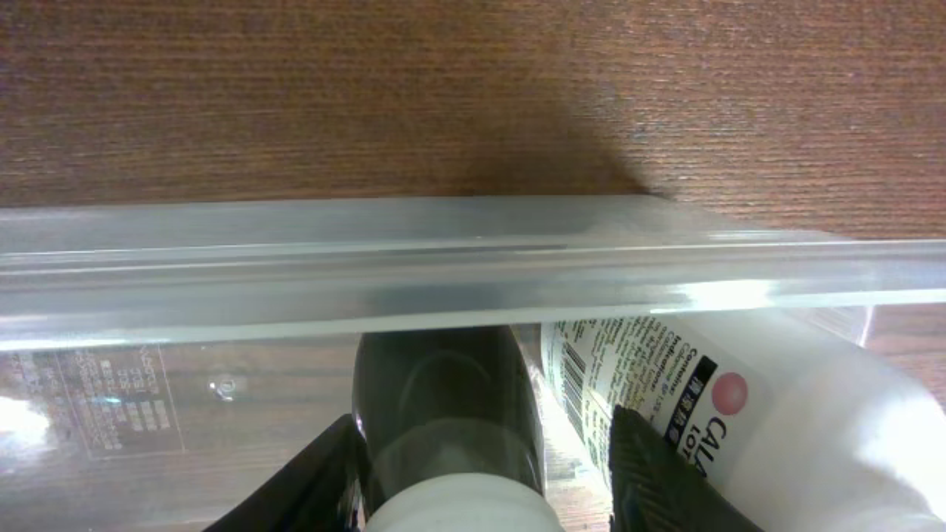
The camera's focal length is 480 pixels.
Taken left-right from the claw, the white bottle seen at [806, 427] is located 4.5 cm to the right.
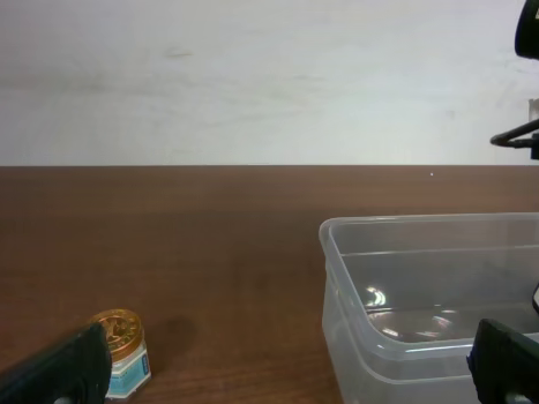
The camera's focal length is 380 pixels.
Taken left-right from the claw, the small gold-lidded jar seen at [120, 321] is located 11.6 cm to the left.
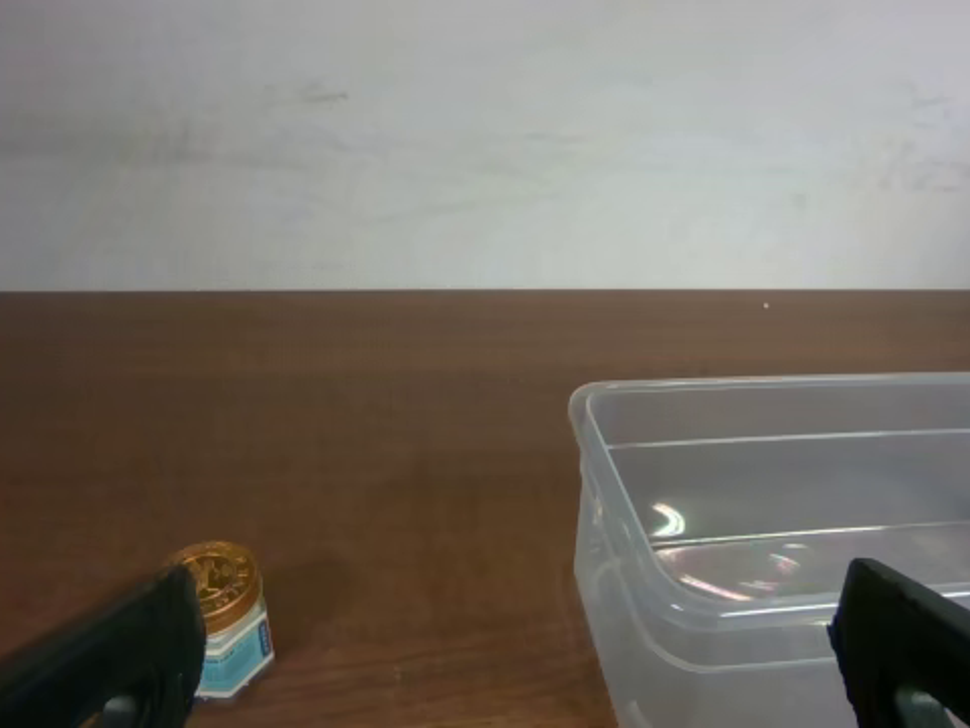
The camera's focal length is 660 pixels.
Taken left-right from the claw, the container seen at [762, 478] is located 12.1 cm to the right.
